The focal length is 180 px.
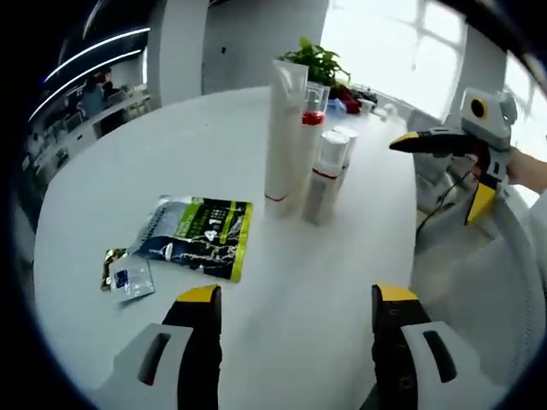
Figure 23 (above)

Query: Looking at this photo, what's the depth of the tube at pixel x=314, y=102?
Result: The tube at pixel x=314, y=102 is at a depth of 18.4 centimeters.
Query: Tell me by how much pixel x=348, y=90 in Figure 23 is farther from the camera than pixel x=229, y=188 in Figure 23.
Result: Pixel x=348, y=90 in Figure 23 is more remote from the camera than pixel x=229, y=188 in Figure 23 by 56.2 centimeters.
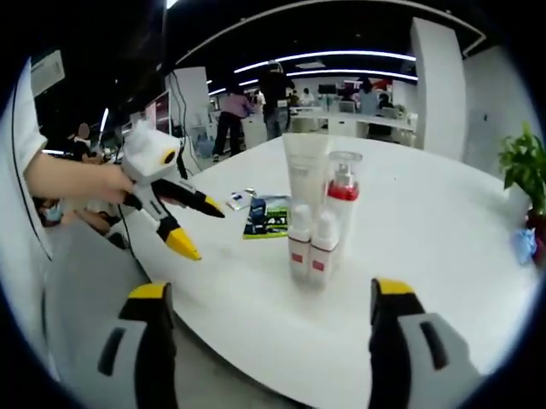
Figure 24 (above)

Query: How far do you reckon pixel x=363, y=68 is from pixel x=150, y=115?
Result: Measured point to point, pixel x=363, y=68 and pixel x=150, y=115 are 542.8 centimeters apart.
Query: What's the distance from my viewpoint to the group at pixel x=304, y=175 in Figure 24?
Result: From the lens, the group at pixel x=304, y=175 in Figure 24 is about 21.4 centimeters away.
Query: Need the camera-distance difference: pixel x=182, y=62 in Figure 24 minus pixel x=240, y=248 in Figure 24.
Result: The camera's distance to pixel x=182, y=62 in Figure 24 is greater than its distance to pixel x=240, y=248 in Figure 24 by 270.9 centimeters.
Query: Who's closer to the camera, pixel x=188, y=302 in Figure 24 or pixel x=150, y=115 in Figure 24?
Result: Depth-wise, of pixel x=188, y=302 in Figure 24 and pixel x=150, y=115 in Figure 24, the nearer is pixel x=188, y=302 in Figure 24.
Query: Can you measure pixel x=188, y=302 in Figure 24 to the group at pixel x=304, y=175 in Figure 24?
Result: The straight-line distance between pixel x=188, y=302 in Figure 24 and the group at pixel x=304, y=175 in Figure 24 is 24.6 centimeters.
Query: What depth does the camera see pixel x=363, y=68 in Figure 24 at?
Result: Relative to the camera, pixel x=363, y=68 in Figure 24 sits at a depth of 344.3 centimeters.
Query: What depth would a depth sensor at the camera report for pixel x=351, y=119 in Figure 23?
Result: From the look of it, pixel x=351, y=119 in Figure 23 is 73.3 centimeters from the camera.
